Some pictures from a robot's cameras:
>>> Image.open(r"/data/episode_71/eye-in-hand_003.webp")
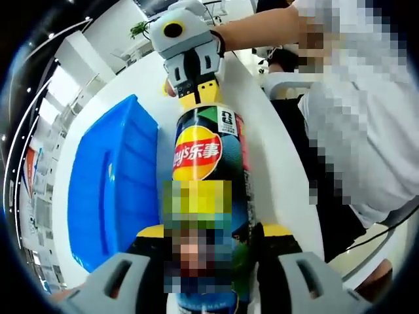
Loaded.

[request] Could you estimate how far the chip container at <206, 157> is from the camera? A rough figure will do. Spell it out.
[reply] Eighty-eight millimetres
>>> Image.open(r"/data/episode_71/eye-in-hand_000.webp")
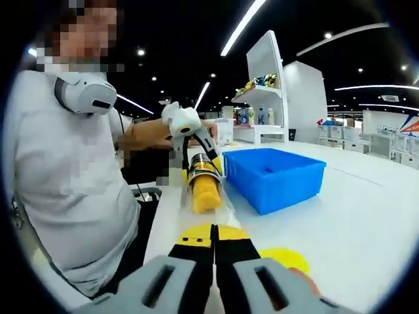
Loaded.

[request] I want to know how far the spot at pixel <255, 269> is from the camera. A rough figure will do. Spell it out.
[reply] Forty-six millimetres
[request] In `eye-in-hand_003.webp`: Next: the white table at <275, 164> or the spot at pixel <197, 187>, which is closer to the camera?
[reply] The spot at pixel <197, 187>
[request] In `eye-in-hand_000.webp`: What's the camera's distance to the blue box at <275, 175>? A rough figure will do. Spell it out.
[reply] One hundred eighty-five millimetres
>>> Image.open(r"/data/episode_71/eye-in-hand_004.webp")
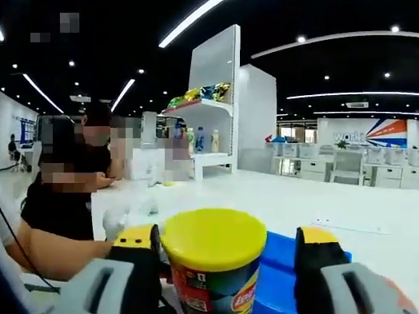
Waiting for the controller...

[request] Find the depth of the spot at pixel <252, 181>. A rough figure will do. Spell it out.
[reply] One thousand twenty-one millimetres
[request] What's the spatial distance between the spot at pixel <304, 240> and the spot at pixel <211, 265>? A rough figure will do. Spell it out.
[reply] Fifty-four millimetres
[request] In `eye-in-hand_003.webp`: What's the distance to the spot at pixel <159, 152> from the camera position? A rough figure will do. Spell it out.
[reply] One hundred eighty-nine millimetres
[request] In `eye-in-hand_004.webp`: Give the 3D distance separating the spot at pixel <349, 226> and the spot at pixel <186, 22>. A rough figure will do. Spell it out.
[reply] Two thousand four hundred eighty-three millimetres
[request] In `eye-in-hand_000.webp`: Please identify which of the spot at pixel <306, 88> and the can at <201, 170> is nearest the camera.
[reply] The can at <201, 170>
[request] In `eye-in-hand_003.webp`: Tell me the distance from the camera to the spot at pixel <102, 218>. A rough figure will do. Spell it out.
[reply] One hundred sixty-nine millimetres
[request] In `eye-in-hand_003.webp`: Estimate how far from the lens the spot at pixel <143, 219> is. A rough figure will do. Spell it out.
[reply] One hundred nineteen millimetres
